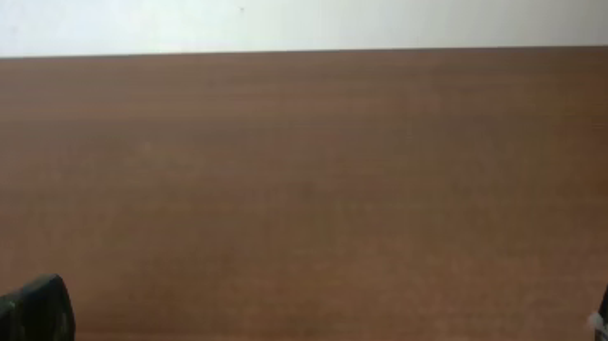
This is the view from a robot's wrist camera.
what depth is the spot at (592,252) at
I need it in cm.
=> 33.3 cm
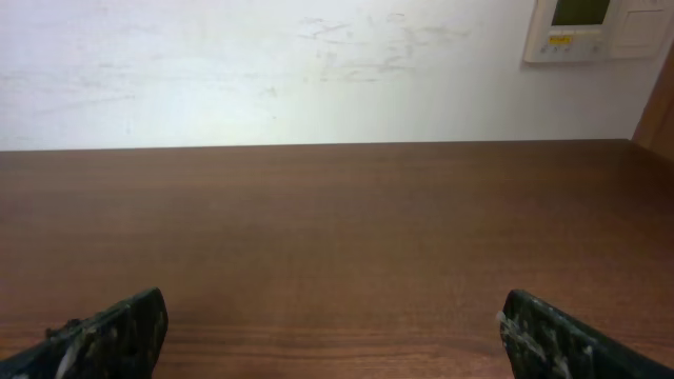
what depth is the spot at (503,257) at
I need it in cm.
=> 35.7 cm
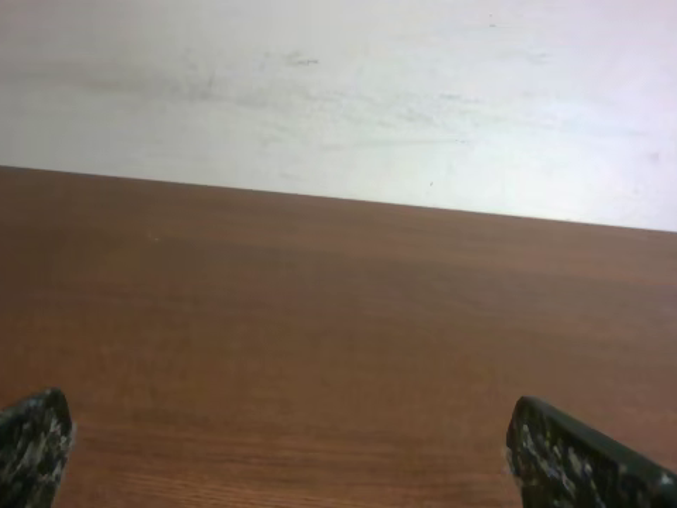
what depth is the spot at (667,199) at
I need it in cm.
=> 63.4 cm
